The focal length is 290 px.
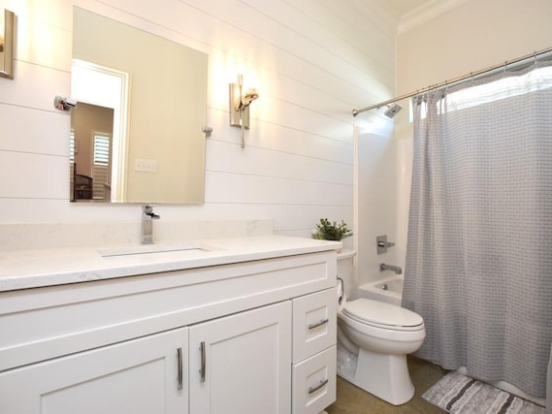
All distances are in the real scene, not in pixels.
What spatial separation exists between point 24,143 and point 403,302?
7.57ft

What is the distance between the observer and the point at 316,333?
1288 millimetres

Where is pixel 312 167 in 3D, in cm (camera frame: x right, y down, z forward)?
(26, -29, 206)

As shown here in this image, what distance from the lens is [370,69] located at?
2549mm

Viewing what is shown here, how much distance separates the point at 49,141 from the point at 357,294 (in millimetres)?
2138

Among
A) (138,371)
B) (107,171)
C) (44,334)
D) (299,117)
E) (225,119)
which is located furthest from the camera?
(299,117)

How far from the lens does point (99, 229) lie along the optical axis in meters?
1.16

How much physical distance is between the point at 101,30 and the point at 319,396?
1868 millimetres

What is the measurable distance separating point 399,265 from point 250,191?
5.68 ft

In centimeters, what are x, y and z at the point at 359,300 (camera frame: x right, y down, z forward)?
(54, 61, 189)

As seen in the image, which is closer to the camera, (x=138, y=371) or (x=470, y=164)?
(x=138, y=371)

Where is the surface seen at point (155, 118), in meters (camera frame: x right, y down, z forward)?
(-0.58, -0.43, 1.35)

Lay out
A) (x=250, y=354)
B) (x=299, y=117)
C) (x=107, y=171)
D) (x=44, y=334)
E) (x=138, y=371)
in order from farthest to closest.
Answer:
(x=299, y=117) > (x=107, y=171) > (x=250, y=354) > (x=138, y=371) > (x=44, y=334)

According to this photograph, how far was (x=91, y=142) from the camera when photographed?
1177 mm

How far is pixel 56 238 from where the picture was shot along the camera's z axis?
41.7 inches

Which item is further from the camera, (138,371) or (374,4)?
(374,4)

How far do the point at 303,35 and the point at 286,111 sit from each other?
0.58 metres

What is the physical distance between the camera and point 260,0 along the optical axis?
1.74 meters

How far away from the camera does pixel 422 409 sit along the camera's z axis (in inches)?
59.5

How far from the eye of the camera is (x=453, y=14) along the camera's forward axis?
243cm

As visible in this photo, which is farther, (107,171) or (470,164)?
(470,164)

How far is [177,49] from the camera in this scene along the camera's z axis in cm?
140

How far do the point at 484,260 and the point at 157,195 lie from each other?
1890mm
